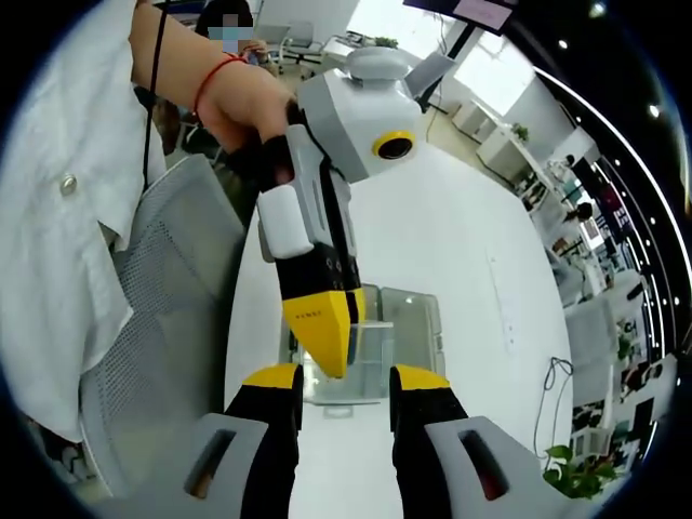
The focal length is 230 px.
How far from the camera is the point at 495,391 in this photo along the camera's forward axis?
1.163 ft

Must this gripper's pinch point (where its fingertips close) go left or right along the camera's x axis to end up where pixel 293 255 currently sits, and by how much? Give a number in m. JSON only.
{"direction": "left", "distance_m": 0.028}

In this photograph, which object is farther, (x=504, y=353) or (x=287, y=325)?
(x=504, y=353)

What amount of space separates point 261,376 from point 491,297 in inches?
21.46

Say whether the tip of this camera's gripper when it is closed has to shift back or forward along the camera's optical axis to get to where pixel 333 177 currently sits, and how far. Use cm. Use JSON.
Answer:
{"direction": "forward", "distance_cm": 2.1}

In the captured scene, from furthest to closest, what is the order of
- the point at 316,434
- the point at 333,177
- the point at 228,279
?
the point at 228,279, the point at 316,434, the point at 333,177

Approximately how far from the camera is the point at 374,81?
0.321 ft

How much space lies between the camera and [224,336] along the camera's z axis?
28.7 centimetres

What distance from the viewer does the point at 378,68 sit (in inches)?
3.64

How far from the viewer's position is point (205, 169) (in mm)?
216

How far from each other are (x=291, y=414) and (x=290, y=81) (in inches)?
133.64

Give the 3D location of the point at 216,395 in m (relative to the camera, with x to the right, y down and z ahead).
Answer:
(-0.173, 0.174, 0.233)

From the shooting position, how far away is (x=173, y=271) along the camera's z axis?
20.3 cm

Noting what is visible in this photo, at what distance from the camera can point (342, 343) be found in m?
0.108

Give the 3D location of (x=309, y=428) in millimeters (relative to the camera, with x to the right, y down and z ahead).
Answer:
(-47, 211, 237)

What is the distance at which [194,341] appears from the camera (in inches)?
9.01

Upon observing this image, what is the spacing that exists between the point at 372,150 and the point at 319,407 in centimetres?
28.9

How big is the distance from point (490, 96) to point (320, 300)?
5548 mm

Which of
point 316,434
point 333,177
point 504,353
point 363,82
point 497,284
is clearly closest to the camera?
point 363,82

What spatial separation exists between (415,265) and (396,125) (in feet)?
1.123

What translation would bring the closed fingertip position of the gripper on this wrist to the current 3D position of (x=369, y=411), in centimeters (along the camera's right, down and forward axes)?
(2.8, 14.4, 14.7)

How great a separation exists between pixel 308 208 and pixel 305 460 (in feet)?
0.995

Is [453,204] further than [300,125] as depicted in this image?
Yes

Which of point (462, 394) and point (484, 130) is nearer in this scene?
point (462, 394)

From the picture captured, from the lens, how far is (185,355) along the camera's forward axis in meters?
0.208

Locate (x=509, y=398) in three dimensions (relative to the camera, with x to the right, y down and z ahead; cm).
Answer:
(37.6, 30.8, 35.9)

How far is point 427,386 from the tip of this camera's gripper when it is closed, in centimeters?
5.6
